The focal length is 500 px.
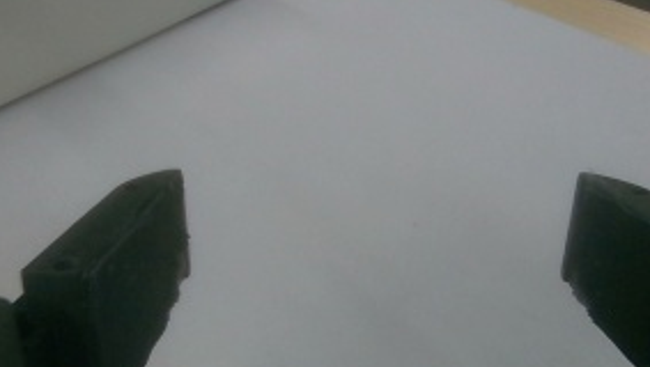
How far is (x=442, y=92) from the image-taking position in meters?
0.315

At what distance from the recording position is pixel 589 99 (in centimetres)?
30.6

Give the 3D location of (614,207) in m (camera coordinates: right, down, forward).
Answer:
(0.049, 0.004, 0.084)

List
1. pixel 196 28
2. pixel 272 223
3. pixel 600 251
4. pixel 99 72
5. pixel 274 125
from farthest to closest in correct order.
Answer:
pixel 196 28 → pixel 99 72 → pixel 274 125 → pixel 272 223 → pixel 600 251

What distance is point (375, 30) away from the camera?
14.42 inches

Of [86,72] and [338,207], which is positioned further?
[86,72]

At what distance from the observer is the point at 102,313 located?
6.6cm

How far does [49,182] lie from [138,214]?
0.237m

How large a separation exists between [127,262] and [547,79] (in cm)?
31.2

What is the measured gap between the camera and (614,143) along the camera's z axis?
11.02 inches

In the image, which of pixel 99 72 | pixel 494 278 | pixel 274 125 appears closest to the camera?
pixel 494 278

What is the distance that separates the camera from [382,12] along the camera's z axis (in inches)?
15.03

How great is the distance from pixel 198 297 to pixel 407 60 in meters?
0.209

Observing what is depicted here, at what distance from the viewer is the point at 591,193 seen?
3.50 inches

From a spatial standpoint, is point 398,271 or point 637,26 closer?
point 398,271

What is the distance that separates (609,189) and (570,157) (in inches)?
8.18

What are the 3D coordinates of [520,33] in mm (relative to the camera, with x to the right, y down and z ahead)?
(142, -110, 357)

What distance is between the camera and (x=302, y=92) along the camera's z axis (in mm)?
322

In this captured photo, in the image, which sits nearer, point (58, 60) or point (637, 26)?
point (58, 60)

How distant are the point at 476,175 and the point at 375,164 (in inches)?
2.16

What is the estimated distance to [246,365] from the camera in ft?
0.683

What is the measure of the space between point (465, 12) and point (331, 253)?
0.785 feet

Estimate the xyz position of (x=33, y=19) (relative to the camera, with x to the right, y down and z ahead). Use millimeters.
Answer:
(-178, -100, 300)
